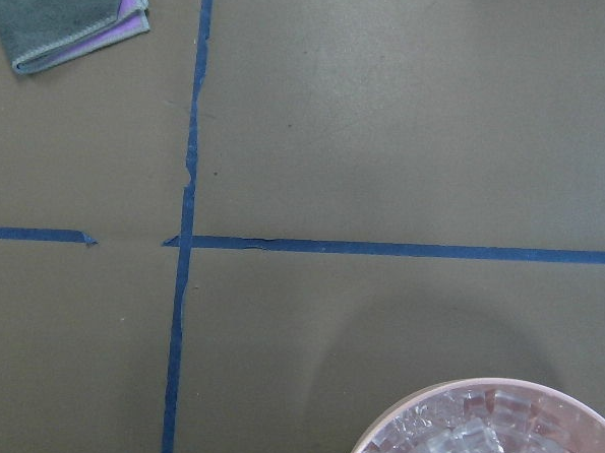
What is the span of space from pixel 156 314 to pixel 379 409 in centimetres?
19.4

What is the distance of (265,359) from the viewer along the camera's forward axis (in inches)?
14.83

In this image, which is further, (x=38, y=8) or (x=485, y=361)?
(x=38, y=8)

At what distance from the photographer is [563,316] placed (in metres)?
0.376

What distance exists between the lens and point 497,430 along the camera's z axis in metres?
0.318

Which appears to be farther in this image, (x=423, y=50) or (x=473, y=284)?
(x=423, y=50)

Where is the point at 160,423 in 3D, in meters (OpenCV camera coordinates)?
(-0.112, 0.155, 0.372)

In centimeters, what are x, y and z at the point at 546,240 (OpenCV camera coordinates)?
(19.9, 1.1, 38.4)

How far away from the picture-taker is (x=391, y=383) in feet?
1.220

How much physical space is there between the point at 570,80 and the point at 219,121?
30.3 centimetres

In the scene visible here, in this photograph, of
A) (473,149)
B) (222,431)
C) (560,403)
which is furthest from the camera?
(473,149)

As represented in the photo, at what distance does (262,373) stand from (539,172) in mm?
281

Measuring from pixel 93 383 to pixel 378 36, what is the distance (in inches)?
14.78

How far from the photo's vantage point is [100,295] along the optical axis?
385 millimetres

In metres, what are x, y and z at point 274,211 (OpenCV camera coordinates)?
(-0.024, -0.012, 0.391)

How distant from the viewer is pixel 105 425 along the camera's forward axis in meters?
0.372

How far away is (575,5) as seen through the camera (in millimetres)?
408

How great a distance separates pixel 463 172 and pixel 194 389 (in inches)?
11.08

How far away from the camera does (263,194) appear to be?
1.290ft

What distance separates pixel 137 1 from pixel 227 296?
269 mm

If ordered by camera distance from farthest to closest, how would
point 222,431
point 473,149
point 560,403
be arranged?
1. point 473,149
2. point 222,431
3. point 560,403

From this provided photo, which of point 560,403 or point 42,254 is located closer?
point 560,403

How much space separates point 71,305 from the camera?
15.14 inches
